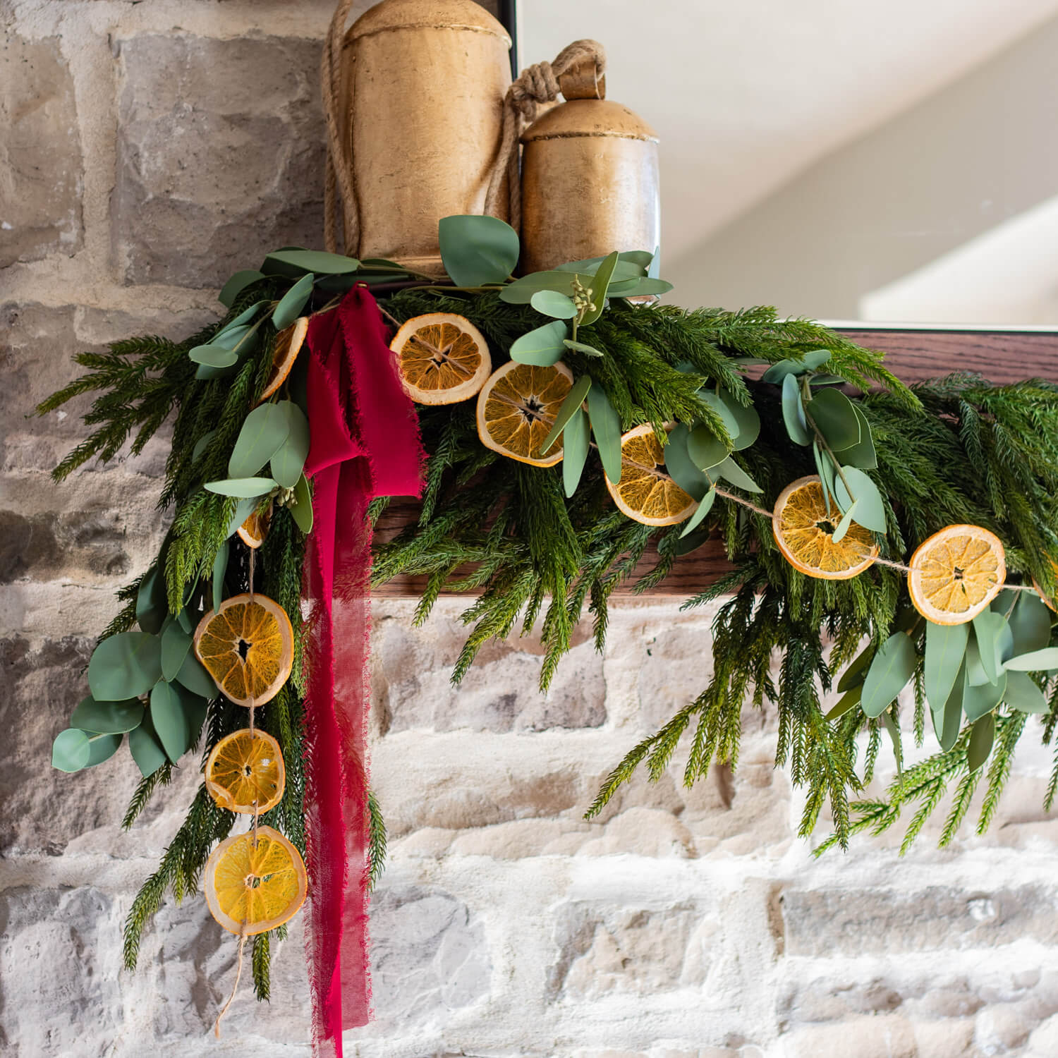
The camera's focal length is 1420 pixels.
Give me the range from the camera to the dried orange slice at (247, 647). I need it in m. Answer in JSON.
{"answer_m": 0.862}
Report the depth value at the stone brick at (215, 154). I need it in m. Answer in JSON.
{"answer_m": 1.077}
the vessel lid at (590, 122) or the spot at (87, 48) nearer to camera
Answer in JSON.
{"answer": "vessel lid at (590, 122)"}
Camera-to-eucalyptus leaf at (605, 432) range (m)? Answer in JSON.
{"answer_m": 0.831}
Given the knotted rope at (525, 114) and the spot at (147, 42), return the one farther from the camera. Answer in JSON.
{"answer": "spot at (147, 42)"}
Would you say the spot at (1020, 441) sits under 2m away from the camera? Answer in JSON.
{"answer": true}
